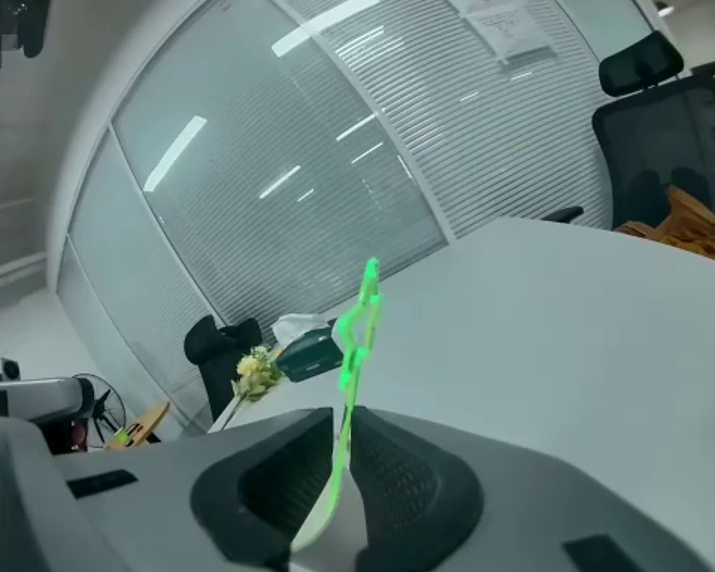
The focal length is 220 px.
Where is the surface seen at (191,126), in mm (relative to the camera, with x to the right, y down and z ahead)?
(-706, -710, 722)

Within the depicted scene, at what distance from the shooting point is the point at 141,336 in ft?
3.71

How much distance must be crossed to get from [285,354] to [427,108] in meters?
0.87

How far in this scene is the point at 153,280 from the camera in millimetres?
974

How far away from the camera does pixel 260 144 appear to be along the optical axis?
2.432 feet

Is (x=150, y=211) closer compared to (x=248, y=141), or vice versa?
(x=248, y=141)

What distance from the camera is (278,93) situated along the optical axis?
0.67 metres

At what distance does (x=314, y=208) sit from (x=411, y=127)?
0.44 m

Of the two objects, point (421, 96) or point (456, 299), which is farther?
point (421, 96)

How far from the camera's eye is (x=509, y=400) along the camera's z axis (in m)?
0.19

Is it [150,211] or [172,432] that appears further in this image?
[172,432]

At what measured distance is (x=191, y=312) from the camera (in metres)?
1.00

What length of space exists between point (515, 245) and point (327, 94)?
2.542 ft

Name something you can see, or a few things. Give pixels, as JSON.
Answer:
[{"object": "stick", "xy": [356, 350]}]

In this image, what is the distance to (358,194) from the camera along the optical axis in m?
0.77

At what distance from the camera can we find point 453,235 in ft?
2.50

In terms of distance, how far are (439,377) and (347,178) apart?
2.331 feet

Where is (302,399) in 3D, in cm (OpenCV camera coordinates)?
(-10.6, 22.2, 40.1)
